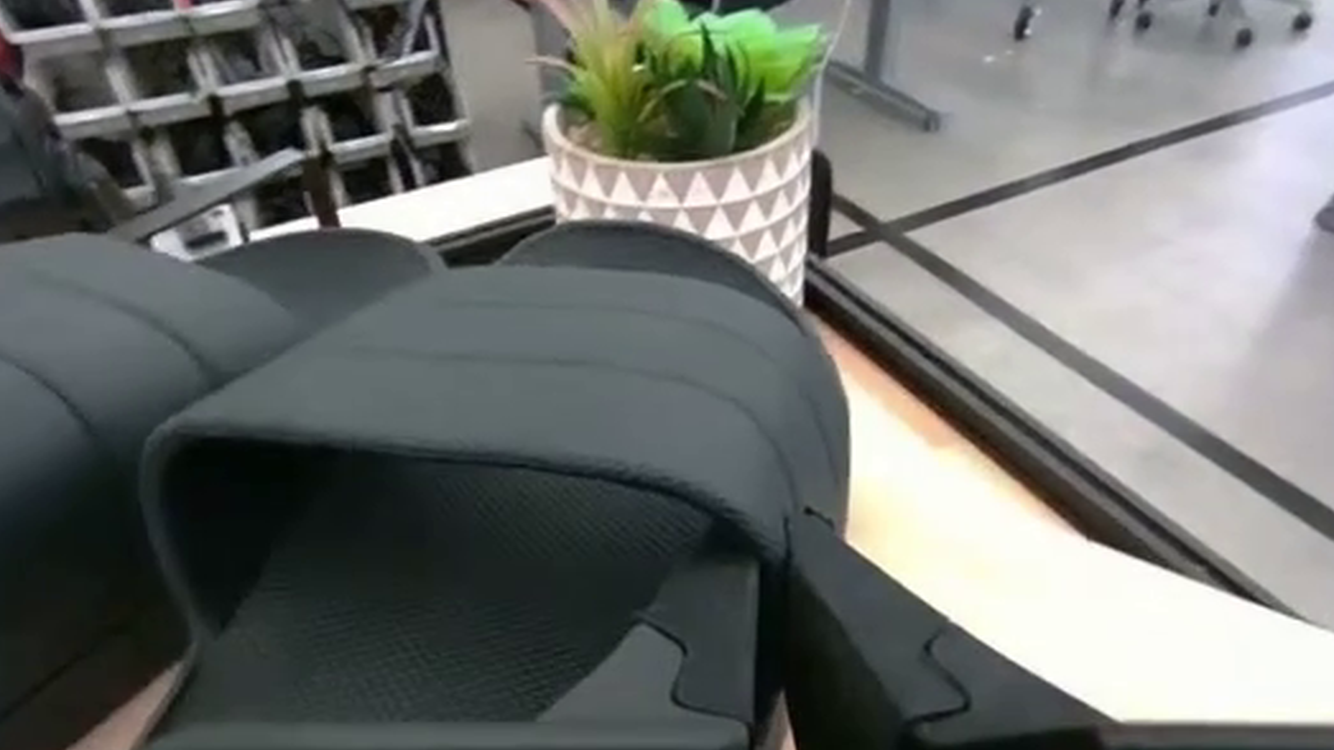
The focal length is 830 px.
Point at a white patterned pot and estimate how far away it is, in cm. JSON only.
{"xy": [733, 200], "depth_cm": 36.9}
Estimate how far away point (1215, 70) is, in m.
3.023
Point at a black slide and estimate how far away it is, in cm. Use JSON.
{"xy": [478, 503], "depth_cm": 13.4}
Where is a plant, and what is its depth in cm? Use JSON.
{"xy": [687, 85], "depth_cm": 35.3}
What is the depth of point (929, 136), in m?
2.682
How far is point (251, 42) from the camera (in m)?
1.756
